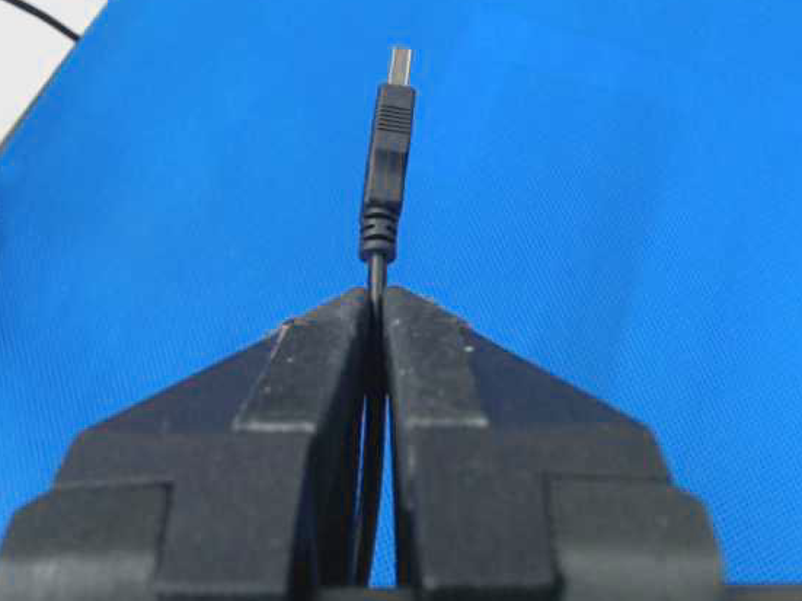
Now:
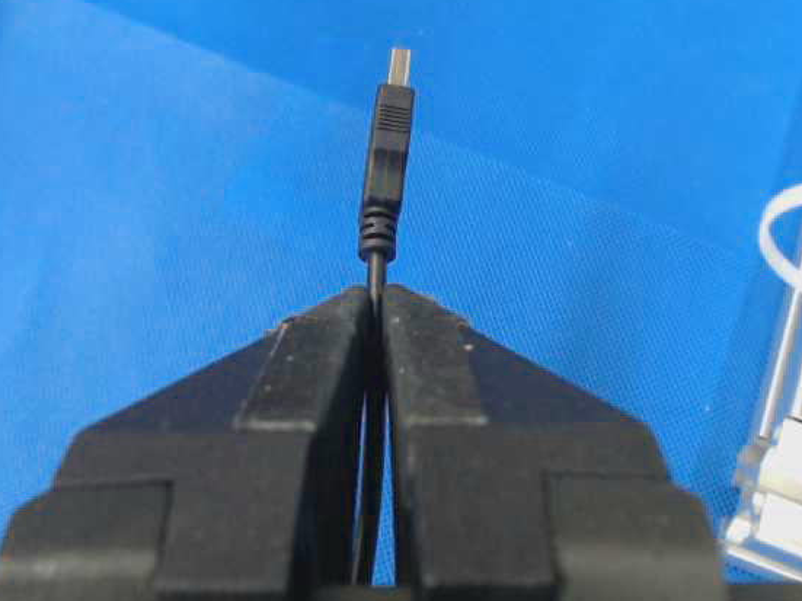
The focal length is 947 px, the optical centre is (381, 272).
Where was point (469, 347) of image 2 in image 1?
on the gripper
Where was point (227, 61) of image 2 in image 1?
out of view
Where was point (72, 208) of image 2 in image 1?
out of view
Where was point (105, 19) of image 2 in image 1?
out of view
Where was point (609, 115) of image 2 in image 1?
out of view
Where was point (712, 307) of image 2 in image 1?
out of view
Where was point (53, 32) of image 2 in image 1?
out of view
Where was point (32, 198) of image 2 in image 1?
out of view
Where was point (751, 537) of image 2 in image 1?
out of view
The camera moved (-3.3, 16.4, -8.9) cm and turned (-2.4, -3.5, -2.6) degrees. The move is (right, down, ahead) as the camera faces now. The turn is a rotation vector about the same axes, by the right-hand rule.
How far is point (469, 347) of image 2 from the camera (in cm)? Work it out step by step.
In image 1: it moves with the camera, so can't triangulate
Depth by eye ≈ 11.3 cm
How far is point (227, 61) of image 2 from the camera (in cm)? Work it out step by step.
In image 1: out of view, so can't triangulate
Depth by eye ≈ 29.1 cm
